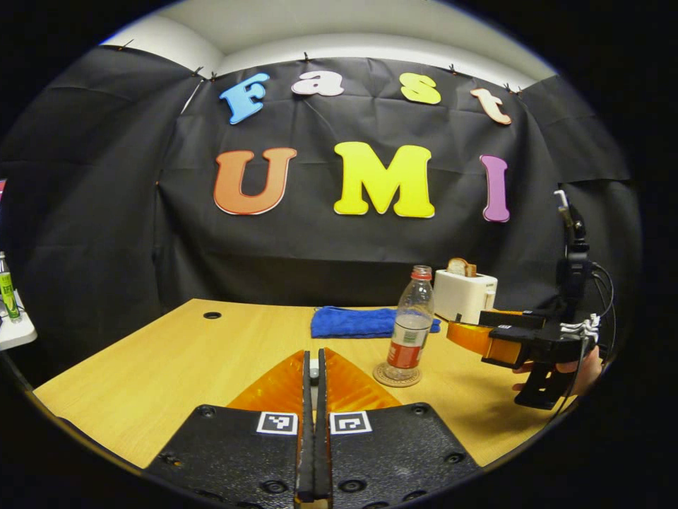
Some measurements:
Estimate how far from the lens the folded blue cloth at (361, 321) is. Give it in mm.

543

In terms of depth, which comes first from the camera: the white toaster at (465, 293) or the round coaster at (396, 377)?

round coaster

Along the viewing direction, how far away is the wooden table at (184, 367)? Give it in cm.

27.3

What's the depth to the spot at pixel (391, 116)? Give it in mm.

705

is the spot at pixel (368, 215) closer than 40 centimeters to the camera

no

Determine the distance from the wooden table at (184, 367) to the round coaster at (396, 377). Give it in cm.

36.4

